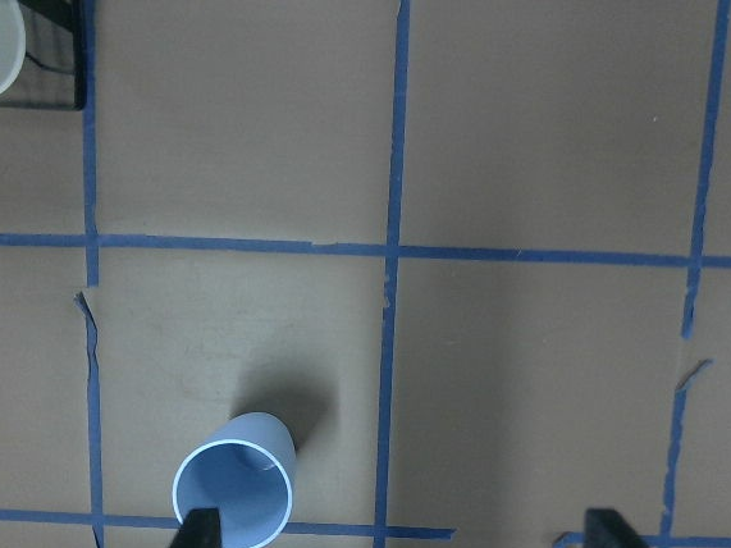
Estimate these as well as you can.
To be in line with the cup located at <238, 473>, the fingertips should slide 11 cm left.
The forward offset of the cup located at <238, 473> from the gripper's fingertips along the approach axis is 31 cm.
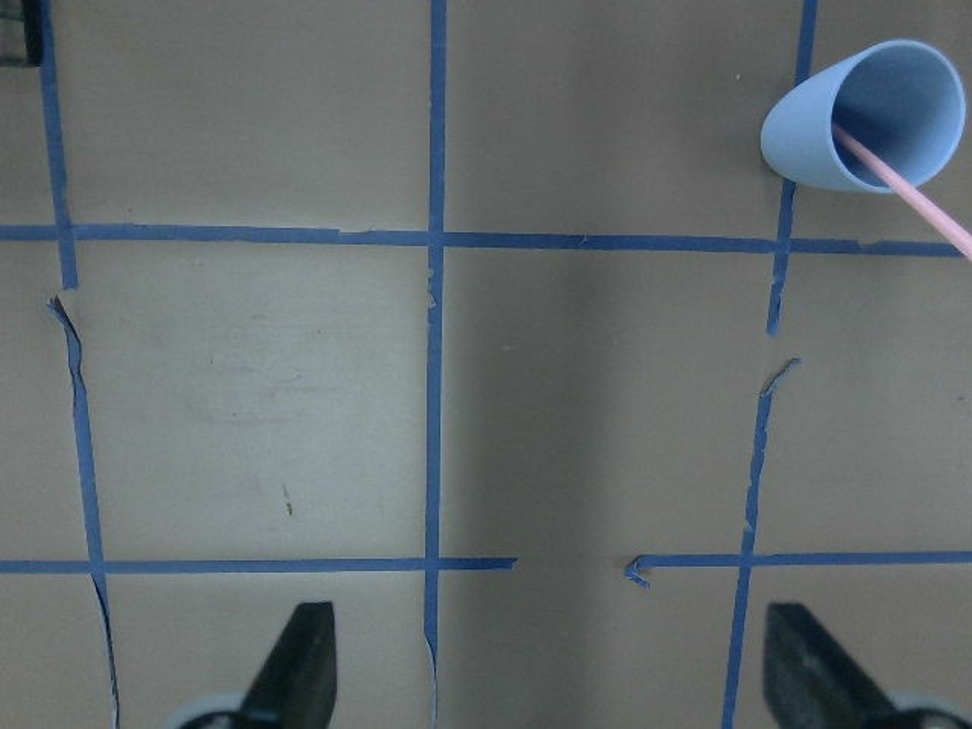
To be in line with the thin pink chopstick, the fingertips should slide 21 cm right.
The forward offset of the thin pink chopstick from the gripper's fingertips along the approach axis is 22 cm.
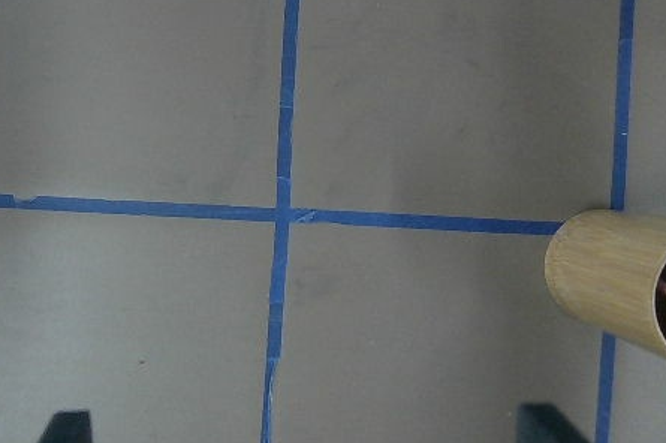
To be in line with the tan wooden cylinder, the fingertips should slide 20 cm right.
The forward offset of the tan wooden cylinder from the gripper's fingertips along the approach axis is 25 cm.
